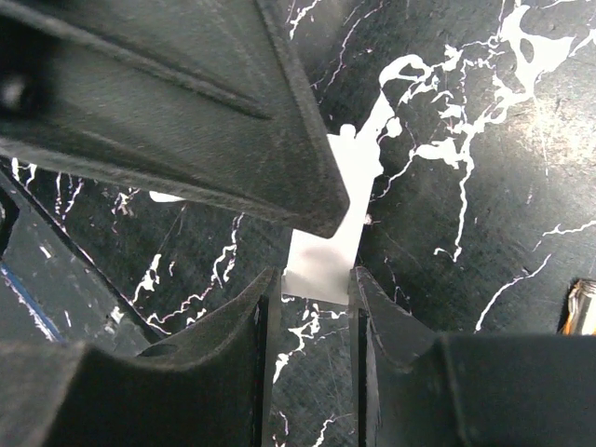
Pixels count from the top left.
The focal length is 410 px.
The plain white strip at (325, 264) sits 0.150 metres from the camera.
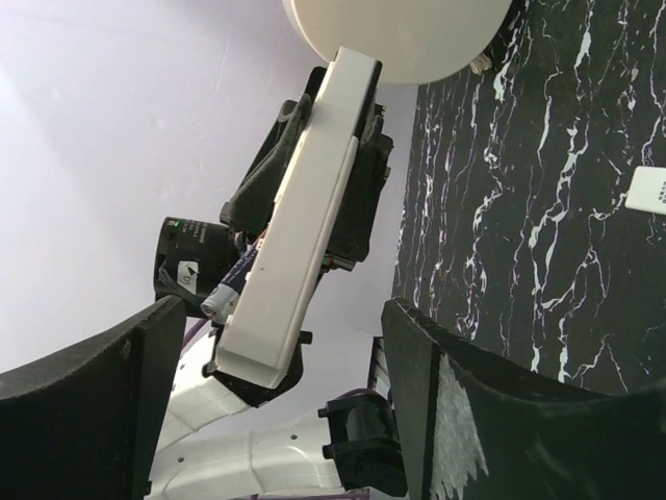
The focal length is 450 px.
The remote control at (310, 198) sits 0.162 metres from the camera.
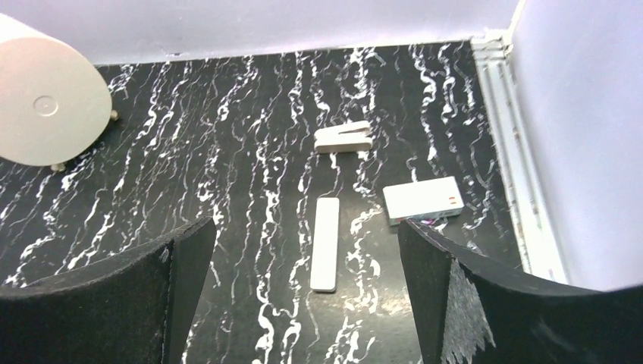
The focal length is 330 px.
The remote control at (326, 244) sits 0.512 metres from the camera.
